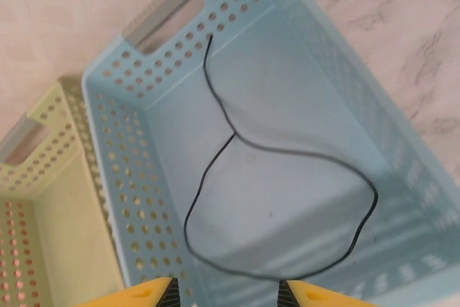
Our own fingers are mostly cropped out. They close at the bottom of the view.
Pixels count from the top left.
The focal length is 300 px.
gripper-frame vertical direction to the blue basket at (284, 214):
down
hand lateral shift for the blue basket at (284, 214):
right by 4.6 centimetres
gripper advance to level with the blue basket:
14.9 centimetres
